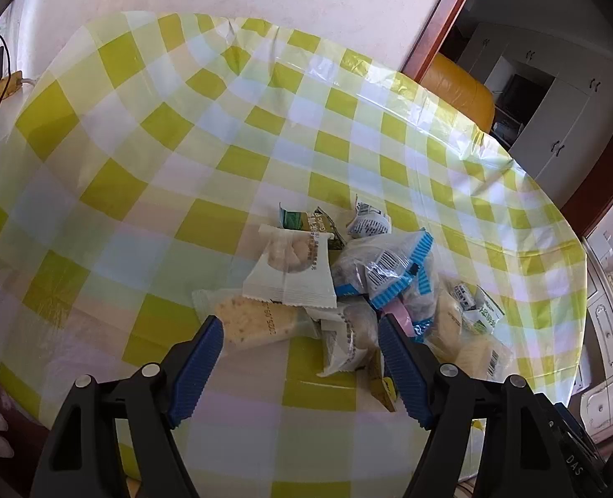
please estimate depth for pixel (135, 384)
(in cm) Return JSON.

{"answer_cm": 5.9}

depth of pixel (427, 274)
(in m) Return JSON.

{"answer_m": 0.182}

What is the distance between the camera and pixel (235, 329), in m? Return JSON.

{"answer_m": 0.158}

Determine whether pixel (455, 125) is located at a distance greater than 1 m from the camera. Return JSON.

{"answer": false}

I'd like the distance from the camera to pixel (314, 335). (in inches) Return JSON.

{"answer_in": 7.3}

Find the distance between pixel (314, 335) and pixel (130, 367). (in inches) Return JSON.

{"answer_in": 5.4}

